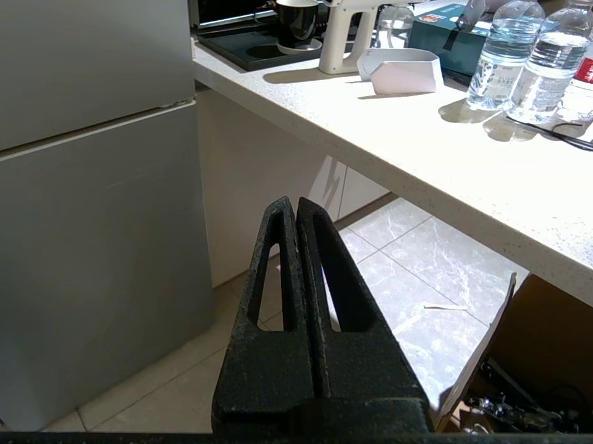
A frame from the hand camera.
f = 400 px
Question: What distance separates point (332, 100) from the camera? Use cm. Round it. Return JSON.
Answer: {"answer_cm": 69}

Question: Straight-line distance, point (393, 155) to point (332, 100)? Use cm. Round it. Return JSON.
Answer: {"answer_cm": 19}

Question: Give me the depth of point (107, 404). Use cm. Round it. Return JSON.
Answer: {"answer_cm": 106}

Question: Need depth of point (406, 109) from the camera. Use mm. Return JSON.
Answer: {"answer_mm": 675}

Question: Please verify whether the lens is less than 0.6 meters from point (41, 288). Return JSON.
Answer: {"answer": false}

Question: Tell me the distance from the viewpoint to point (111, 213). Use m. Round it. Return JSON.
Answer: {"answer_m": 0.78}

